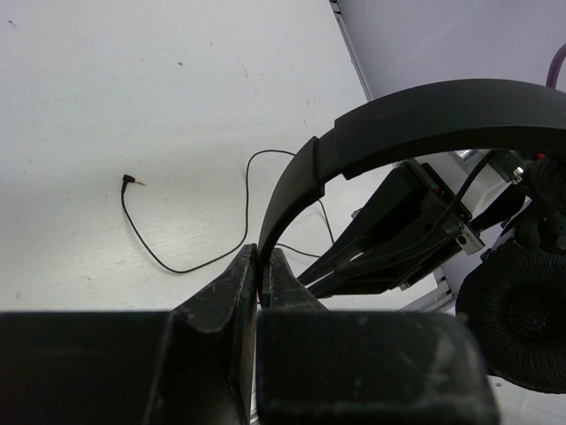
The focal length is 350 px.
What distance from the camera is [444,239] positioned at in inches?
8.61

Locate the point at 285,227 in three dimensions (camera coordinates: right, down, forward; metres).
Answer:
(0.003, 0.003, 0.107)

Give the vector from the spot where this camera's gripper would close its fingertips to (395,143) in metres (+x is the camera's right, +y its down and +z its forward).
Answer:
(0.034, -0.034, -0.067)

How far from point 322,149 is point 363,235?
16.3cm

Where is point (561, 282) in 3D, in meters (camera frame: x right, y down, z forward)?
(0.136, 0.032, 0.163)

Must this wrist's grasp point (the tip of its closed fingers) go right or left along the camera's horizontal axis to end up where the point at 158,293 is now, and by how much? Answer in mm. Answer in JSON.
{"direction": "left", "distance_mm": 139}

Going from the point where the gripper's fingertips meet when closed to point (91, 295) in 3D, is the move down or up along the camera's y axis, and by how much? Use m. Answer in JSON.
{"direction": "down", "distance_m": 0.073}

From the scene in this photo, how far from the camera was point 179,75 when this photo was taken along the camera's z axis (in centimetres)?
52.0

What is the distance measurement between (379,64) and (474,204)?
649 mm

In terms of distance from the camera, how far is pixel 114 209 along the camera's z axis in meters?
0.426

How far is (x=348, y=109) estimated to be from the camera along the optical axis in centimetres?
69.0

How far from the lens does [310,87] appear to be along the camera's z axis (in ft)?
2.147

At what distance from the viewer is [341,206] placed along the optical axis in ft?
2.012

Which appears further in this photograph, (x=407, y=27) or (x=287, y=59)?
(x=407, y=27)

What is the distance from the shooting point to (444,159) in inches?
9.00

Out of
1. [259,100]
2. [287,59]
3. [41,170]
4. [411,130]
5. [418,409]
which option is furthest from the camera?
[287,59]

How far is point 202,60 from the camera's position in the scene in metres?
0.548

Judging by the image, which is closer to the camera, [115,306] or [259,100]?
[115,306]

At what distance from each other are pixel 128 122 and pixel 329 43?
0.461m

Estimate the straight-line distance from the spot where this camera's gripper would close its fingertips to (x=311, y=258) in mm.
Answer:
410

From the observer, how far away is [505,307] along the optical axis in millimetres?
170

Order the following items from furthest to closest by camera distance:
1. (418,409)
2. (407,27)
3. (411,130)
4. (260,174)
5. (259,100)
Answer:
1. (407,27)
2. (259,100)
3. (260,174)
4. (411,130)
5. (418,409)

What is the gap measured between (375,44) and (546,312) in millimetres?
740

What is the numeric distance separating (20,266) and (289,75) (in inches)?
19.90

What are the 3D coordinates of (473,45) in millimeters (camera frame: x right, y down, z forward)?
(351, -303, 612)

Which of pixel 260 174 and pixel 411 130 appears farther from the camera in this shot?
pixel 260 174

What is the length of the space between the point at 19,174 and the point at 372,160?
43.3 cm
